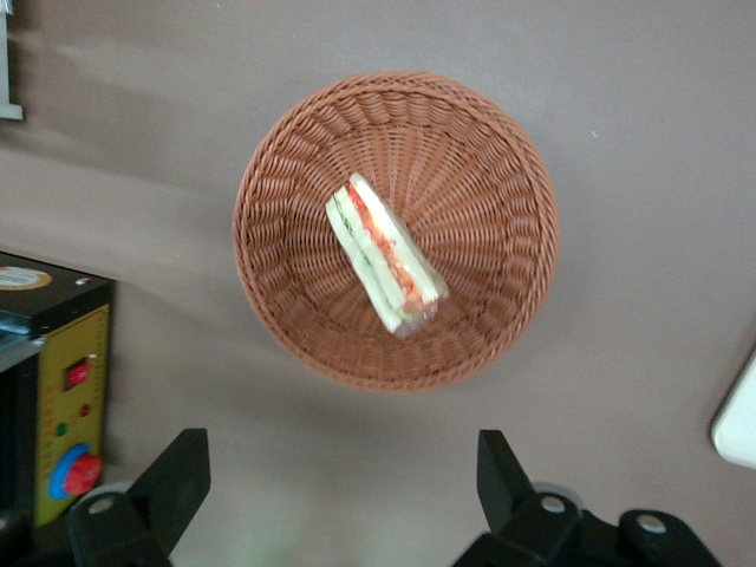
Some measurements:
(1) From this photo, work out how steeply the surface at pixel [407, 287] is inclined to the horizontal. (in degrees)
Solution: 42 degrees
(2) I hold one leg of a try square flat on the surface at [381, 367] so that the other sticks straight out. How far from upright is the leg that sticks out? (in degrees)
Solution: 52 degrees
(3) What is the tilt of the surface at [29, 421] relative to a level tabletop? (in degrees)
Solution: 85 degrees
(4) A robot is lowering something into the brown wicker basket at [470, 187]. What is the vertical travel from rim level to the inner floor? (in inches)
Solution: 1.7 inches
